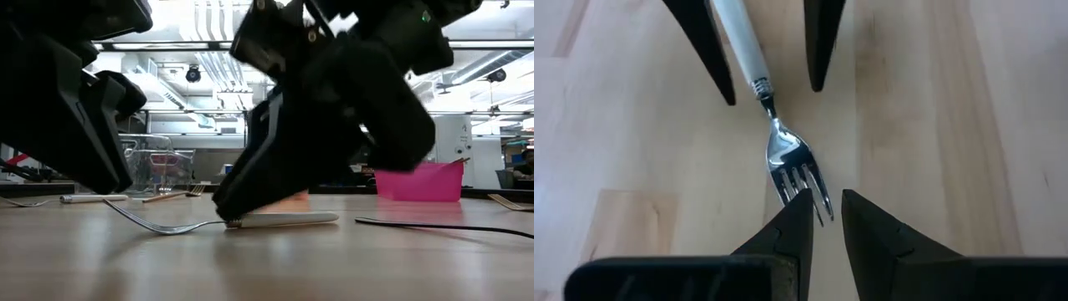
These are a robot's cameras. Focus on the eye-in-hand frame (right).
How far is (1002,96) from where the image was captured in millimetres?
151

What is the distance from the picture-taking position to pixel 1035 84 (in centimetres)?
15.3

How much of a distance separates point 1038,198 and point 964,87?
0.068 meters

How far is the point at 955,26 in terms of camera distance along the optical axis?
0.546 ft

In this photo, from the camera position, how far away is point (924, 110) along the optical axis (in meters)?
0.149

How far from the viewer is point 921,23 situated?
0.549 ft

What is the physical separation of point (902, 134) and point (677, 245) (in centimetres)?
12.8

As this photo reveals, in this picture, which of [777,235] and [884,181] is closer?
[777,235]

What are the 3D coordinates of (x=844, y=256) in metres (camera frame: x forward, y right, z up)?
(0.127, 0.020, -0.049)

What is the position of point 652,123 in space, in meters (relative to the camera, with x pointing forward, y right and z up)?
(0.151, -0.084, 0.017)

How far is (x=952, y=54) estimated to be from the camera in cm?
16.0

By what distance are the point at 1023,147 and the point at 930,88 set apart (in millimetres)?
57

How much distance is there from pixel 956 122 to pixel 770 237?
12.8 cm

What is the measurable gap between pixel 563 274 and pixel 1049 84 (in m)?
0.273

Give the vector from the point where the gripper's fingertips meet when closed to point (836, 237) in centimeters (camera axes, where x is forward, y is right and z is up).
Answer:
(2.1, 0.6, -2.2)

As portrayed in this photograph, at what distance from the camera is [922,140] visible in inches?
5.68

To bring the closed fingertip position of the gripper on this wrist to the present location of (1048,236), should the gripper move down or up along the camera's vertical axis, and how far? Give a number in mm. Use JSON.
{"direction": "down", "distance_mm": 21}

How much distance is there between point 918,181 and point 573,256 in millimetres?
174

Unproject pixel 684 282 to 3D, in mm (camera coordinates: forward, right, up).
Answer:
(35, -16, -17)

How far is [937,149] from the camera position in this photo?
0.142 metres

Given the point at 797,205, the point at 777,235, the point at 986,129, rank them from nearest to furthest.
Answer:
the point at 777,235
the point at 797,205
the point at 986,129

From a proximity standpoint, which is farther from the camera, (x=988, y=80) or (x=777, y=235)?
(x=988, y=80)

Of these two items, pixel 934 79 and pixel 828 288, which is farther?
pixel 934 79

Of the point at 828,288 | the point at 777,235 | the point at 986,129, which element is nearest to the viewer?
the point at 777,235

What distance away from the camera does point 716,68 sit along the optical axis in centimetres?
12.2

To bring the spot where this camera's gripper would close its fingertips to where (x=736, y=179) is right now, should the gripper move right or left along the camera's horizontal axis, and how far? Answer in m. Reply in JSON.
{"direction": "left", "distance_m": 0.045}

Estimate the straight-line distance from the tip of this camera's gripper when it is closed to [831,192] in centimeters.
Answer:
2.8
